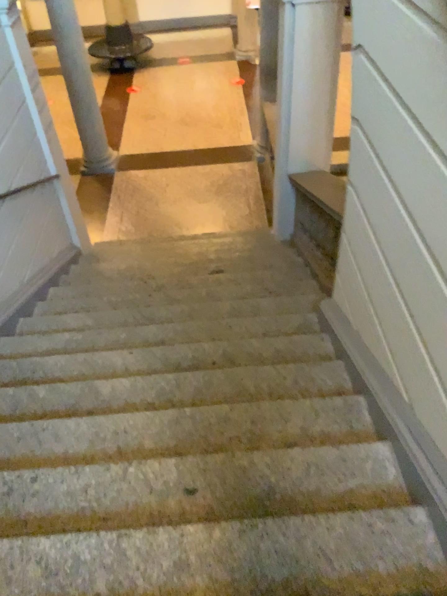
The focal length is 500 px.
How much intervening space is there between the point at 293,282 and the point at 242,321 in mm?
952

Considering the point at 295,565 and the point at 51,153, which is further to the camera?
the point at 51,153

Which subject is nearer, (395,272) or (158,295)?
(395,272)

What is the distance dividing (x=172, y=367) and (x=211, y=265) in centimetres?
206

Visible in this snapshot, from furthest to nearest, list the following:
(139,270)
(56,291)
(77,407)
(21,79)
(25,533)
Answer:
1. (139,270)
2. (56,291)
3. (21,79)
4. (77,407)
5. (25,533)

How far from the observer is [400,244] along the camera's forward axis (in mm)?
1965

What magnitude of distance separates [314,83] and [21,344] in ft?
10.5

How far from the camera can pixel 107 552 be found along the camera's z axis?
1.67 m

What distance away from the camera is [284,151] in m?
4.74

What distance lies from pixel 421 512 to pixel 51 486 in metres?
1.39

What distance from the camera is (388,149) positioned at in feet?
6.56

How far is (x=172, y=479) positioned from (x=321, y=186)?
2824mm

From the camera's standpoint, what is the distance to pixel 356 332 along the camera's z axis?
2.71 metres

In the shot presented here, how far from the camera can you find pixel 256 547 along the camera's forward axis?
1648mm

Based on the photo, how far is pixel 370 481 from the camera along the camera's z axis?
1.92 meters

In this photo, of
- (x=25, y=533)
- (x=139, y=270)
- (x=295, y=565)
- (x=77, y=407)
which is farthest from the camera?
(x=139, y=270)

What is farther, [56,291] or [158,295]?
[56,291]

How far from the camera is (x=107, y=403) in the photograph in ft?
8.55

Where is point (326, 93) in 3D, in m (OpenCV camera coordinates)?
(0.91, -1.75, 4.41)

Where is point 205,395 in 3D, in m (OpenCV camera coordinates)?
(-0.09, 0.54, 2.61)

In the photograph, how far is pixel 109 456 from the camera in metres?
2.18

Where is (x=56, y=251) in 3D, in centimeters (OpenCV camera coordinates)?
(-153, -37, 460)

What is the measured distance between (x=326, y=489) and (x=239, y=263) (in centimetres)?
314
